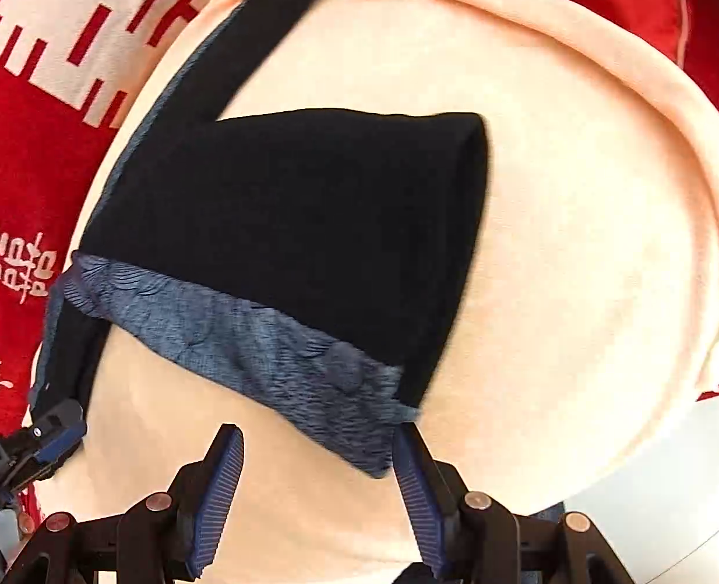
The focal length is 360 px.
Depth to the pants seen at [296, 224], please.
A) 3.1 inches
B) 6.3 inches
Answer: B) 6.3 inches
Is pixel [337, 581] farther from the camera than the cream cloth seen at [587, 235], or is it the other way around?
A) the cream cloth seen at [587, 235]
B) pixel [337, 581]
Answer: B) pixel [337, 581]
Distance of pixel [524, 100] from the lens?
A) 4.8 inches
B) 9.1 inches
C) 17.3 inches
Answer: A) 4.8 inches
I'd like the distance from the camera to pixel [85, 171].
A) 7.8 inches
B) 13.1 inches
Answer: B) 13.1 inches
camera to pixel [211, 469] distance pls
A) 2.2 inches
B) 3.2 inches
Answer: B) 3.2 inches
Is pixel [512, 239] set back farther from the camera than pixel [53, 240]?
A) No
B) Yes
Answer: A) No
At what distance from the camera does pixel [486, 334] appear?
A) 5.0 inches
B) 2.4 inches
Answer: A) 5.0 inches
